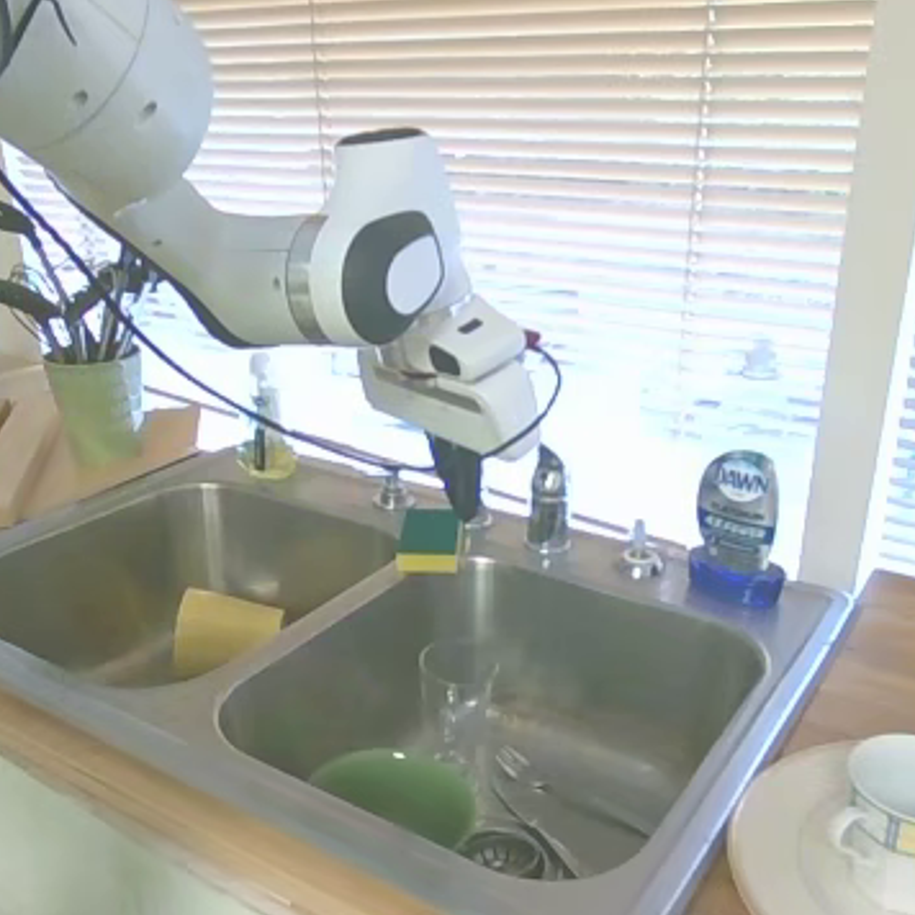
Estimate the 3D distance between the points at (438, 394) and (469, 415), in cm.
4.1
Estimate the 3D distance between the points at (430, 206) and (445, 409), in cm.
16.9
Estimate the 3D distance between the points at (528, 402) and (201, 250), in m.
0.267
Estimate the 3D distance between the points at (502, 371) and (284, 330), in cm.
17.3
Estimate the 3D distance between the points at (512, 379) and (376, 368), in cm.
16.5
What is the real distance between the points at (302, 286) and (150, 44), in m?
0.219
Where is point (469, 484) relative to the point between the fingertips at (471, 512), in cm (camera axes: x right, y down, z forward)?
-0.4, -2.4, -3.6
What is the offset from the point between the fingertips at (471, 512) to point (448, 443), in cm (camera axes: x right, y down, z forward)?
-2.2, -5.9, -5.9
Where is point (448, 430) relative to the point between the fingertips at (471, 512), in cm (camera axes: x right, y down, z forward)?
-2.3, -6.7, -8.7
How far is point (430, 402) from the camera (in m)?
0.846
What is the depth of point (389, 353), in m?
0.801
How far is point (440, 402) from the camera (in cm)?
83.2
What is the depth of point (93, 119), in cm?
47.6
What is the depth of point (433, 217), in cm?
73.5
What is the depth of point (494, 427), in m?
0.780
